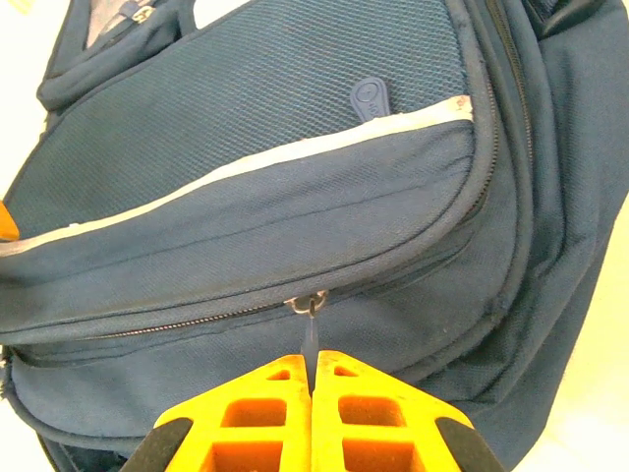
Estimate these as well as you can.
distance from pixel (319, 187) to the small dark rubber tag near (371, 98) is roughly 3.9 centimeters
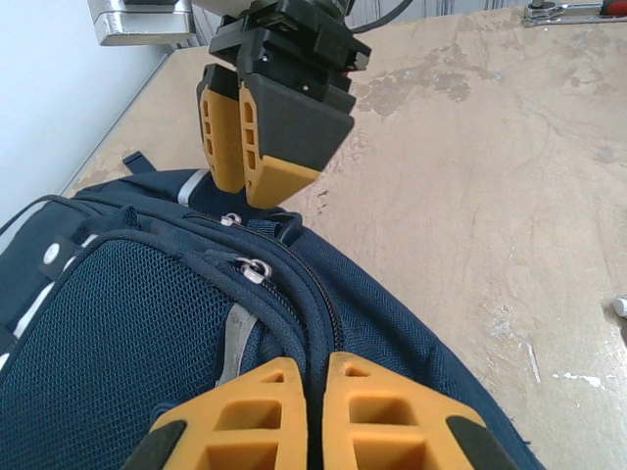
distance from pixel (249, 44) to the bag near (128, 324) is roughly 13.6 centimeters
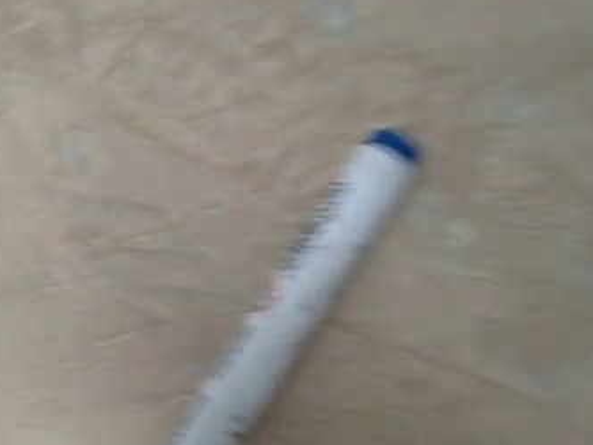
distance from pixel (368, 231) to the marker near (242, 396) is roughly 4.7 centimeters
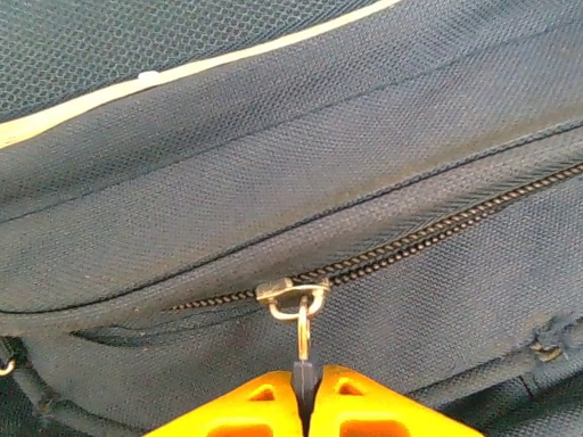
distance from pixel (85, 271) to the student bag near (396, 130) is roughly 7.3 centimeters
